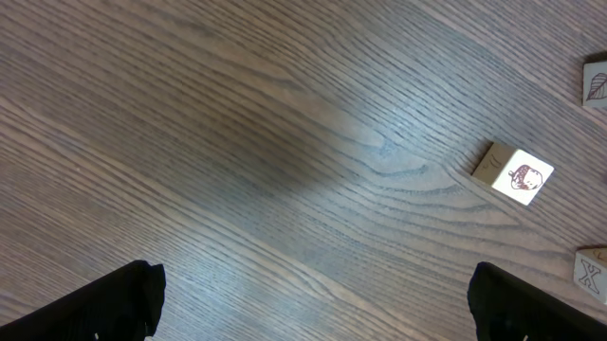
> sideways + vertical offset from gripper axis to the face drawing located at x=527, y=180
15.1 cm right, then 2.5 cm down.
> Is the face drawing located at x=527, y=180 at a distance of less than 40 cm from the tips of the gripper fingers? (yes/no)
Yes.
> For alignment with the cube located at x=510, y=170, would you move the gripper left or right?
Right.
